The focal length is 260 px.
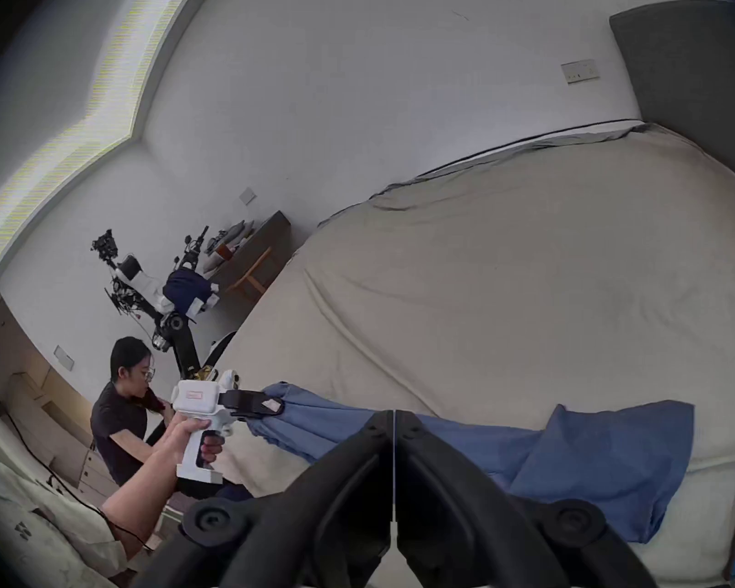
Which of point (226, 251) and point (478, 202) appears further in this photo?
point (226, 251)

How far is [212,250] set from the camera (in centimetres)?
172.2

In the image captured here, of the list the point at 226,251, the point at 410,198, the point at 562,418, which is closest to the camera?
the point at 562,418

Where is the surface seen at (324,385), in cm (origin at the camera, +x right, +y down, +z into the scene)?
(-9.3, 19.1, 52.1)

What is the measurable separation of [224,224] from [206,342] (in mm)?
1015

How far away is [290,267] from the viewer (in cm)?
133.5

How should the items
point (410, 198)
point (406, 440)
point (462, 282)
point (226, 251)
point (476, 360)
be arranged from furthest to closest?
point (226, 251) > point (410, 198) > point (462, 282) > point (476, 360) > point (406, 440)

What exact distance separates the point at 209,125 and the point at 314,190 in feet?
3.233

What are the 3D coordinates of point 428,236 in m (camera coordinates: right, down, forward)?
(0.174, -0.169, 0.732)

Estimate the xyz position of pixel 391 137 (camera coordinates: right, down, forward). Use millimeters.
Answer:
(106, -790, 1160)

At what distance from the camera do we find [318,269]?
1.049 metres

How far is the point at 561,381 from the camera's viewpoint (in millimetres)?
259

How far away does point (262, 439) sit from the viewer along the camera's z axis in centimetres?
50.1

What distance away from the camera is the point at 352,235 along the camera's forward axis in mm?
1129

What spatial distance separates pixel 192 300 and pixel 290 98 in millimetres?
1241

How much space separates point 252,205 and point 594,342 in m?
2.109

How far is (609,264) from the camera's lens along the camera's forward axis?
1.029ft

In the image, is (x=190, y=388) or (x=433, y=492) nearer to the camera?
(x=433, y=492)

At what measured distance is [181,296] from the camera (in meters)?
1.243

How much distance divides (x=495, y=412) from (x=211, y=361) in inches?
68.84

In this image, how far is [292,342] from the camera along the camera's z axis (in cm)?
73.5

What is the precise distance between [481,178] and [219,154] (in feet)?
5.873
